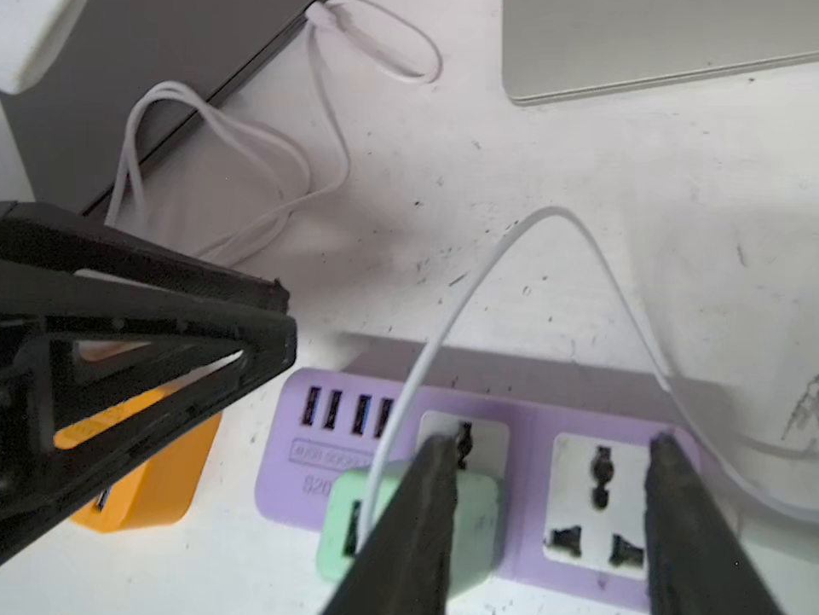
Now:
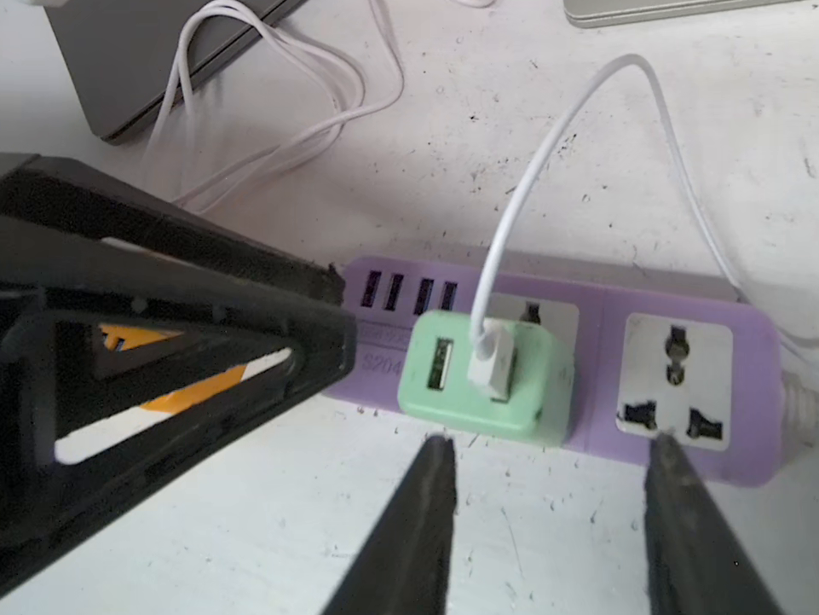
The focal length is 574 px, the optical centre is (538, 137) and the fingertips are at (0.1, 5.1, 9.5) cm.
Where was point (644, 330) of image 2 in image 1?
[571, 451]
